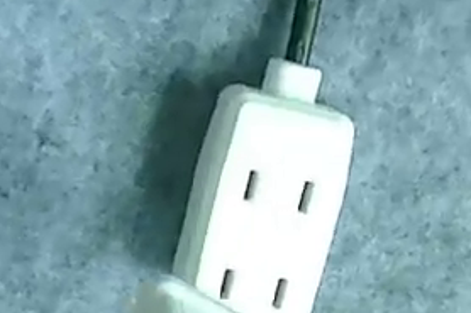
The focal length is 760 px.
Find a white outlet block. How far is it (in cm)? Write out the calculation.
Location: (266, 207)
Edges: (195, 172), (339, 211)
Size in pixels = √((339 − 195)² + (211 − 172)²) = 149 px
Actual size ≈ 3.2 cm
Depth = focal length × actual size ÷ size in pixels = 760 × 3.2 ÷ 149 = 16.3 cm
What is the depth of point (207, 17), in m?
0.161
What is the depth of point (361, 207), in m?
0.184
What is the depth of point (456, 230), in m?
0.190
